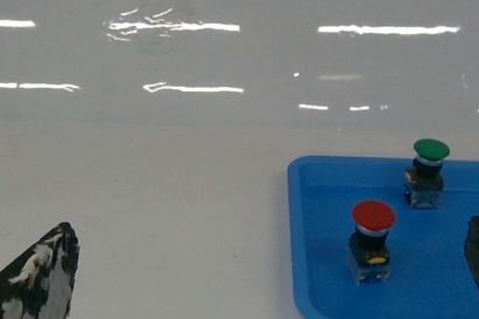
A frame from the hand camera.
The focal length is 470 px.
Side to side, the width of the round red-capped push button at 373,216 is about 3.8 cm.
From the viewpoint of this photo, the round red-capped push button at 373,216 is 42.5 cm away.
